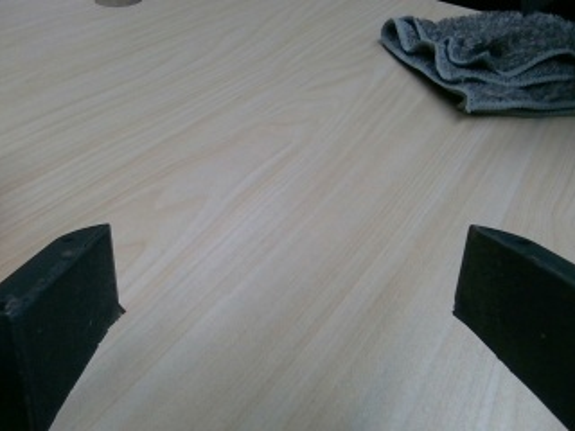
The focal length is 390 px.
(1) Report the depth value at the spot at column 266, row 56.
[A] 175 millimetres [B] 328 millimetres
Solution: B
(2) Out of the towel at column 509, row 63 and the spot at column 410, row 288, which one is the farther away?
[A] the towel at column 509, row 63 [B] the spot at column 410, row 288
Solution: A
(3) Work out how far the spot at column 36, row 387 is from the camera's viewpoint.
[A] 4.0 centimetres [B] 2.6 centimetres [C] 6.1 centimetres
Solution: C
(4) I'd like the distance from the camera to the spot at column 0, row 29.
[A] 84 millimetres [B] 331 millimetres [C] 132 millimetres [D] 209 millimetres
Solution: B
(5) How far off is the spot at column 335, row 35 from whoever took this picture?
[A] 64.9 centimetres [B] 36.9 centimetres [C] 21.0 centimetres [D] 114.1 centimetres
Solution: B
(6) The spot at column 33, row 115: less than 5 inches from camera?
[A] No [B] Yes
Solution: A
